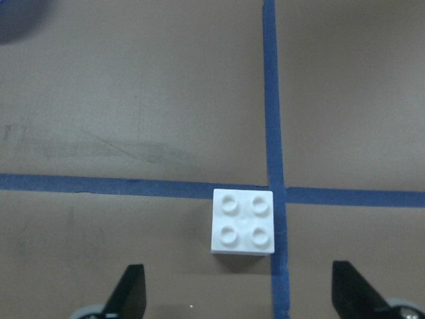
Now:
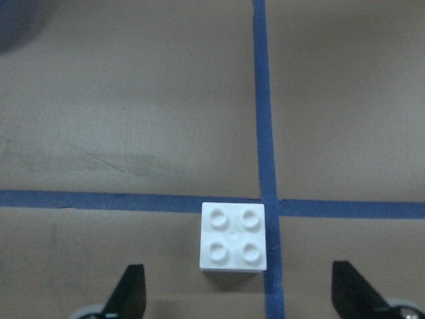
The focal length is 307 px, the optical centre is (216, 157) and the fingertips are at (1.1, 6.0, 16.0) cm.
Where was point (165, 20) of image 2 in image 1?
[175, 10]
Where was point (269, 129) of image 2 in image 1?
[277, 119]
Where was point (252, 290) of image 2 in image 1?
[260, 271]
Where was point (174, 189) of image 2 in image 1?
[186, 175]
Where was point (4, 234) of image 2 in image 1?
[23, 217]
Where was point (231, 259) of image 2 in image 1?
[241, 243]
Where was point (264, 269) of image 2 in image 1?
[272, 252]
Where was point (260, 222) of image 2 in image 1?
[269, 208]
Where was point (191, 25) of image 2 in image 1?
[201, 15]
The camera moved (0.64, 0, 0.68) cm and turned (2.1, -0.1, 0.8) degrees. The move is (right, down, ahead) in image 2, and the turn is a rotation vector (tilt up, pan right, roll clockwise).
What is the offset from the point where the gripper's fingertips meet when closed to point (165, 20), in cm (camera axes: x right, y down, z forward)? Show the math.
Match in image 1: (175, 10)
Lens distortion: small
With the camera's turn undone = (175, 10) rotated by (-2.1, 0.1, -0.8) degrees = (174, 24)
Shift in x = 174 - 165 = 9 px, too small to triangulate
Estimated depth ≈ 23.5 cm
Right of the camera = (x - centre x) * depth / focal length = (165 - 216) * 23.5 / 307 = -3.9 cm
Down from the camera = (y - centre y) * depth / focal length = (20 - 157) * 23.5 / 307 = -10.5 cm
Offset = (right, down, depth) - fingertips = (-3.9, -10.5, 23.5) - (1.1, 6.0, 16.0) = (-5.0, -16.5, 7.5) cm
Between the fingers? no
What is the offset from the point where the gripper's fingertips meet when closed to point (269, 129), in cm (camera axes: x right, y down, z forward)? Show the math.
Match in image 1: (277, 119)
Lens distortion: small
With the camera's turn undone = (277, 119) rotated by (-2.1, 0.1, -0.8) degrees = (277, 130)
Shift in x = 277 - 269 = 8 px, too small to triangulate
Estimated depth ≈ 19.8 cm
Right of the camera = (x - centre x) * depth / focal length = (269 - 216) * 19.8 / 307 = 3.4 cm
Down from the camera = (y - centre y) * depth / focal length = (129 - 157) * 19.8 / 307 = -1.8 cm
Offset = (right, down, depth) - fingertips = (3.4, -1.8, 19.8) - (1.1, 6.0, 16.0) = (2.3, -7.8, 3.8) cm
Between the fingers? no
